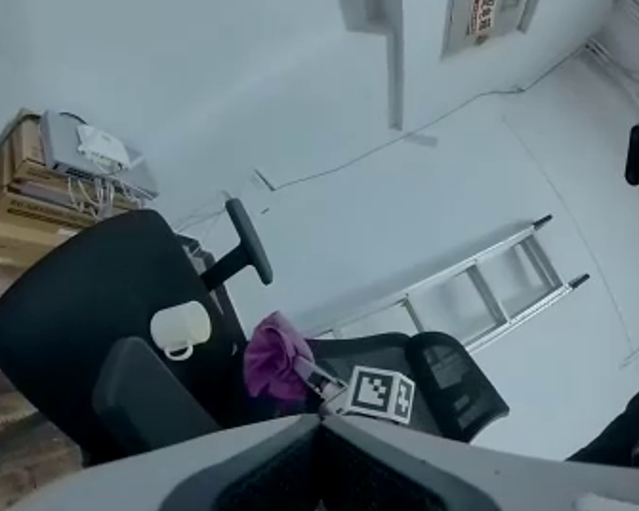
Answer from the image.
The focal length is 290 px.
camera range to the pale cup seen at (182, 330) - 0.48 meters
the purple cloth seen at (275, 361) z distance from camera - 0.48 meters
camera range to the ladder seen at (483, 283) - 1.25 meters
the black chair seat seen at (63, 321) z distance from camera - 0.31 meters
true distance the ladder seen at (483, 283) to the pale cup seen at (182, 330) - 1.28 meters
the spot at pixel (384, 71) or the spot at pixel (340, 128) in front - the spot at pixel (384, 71)
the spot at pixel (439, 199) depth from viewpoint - 1.48 meters
